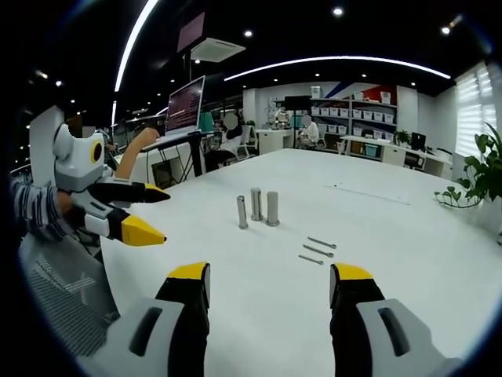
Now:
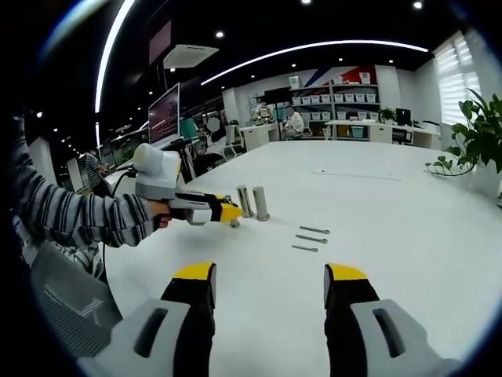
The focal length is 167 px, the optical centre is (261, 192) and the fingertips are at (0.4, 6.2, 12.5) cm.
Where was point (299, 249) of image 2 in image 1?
[305, 259]
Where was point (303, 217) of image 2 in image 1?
[311, 228]
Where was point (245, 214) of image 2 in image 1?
[255, 216]
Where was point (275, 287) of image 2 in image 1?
[279, 293]
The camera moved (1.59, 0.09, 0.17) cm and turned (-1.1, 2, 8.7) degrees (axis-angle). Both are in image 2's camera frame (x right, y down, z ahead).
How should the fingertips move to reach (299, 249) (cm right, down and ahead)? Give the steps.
In image 1: (305, 259)
Lens distortion: small
Without the rotation = (305, 259) rotated by (1.1, -2, -8.7) degrees = (308, 248)
Disparity in x = 308 - 299 = 9 px, too small to triangulate
Estimated depth ≈ 23.2 cm
Right of the camera ≈ 5.6 cm
Down from the camera ≈ 8.4 cm
Offset = (right, down, depth) - fingertips = (5.6, 8.4, 23.2) - (0.4, 6.2, 12.5) = (5.2, 2.2, 10.7) cm
Would the fingertips close on that exact spot? no
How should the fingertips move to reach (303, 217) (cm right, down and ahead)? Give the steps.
In image 1: (311, 228)
Lens distortion: small
Without the rotation = (311, 228) rotated by (1.1, -2, -8.7) degrees = (309, 217)
Disparity in x = 309 - 303 = 6 px, too small to triangulate
Estimated depth ≈ 30.3 cm
Right of the camera ≈ 7.9 cm
Down from the camera ≈ 4.6 cm
Offset = (right, down, depth) - fingertips = (7.9, 4.6, 30.3) - (0.4, 6.2, 12.5) = (7.5, -1.6, 17.8) cm
Would the fingertips close on that exact spot? no
